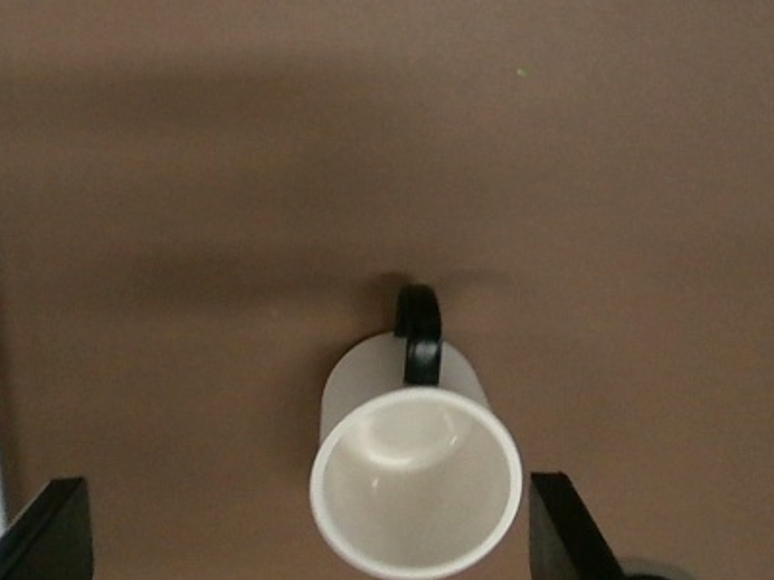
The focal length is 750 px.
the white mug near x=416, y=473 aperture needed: 8.9 centimeters.
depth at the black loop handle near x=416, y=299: 36.2 centimeters.
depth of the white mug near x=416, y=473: 41.7 centimeters.
